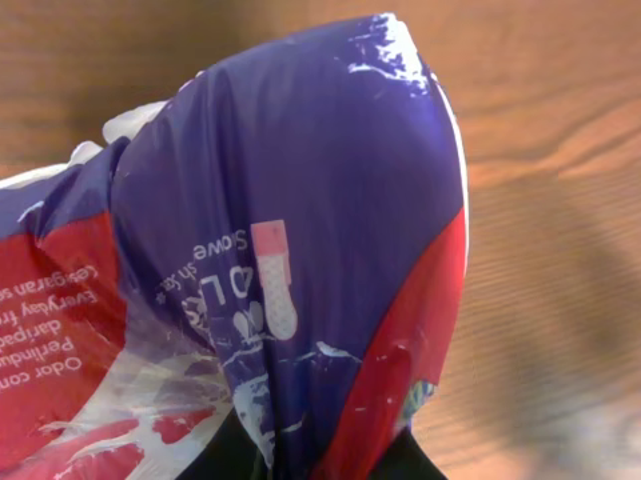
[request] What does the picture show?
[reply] A crinkled purple, red and white plastic package with white printed text is seen up close in front of a wood-grain surface, with dark gripper tips at the bottom edge.
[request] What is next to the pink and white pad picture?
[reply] White printed text is next to the pink and white pad picture.
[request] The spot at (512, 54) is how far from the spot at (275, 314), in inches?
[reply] 11.5
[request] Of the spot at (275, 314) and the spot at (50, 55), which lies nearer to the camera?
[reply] spot at (275, 314)
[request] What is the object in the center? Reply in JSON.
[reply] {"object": "purple, red and white plastic package"}
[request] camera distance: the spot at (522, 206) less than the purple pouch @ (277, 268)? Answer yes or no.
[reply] no
